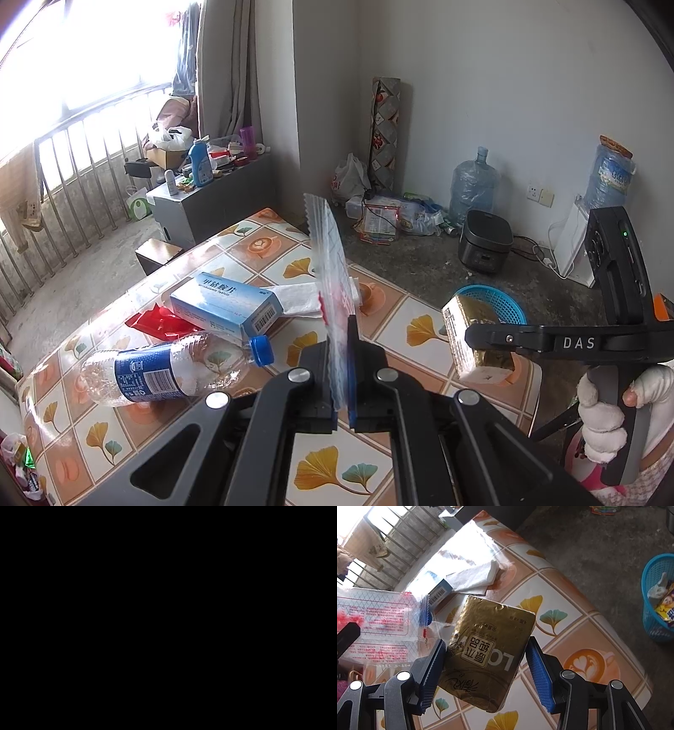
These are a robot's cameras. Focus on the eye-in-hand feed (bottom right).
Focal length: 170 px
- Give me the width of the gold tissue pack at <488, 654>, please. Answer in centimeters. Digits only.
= 4.9
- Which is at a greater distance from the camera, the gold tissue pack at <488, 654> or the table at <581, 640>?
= table
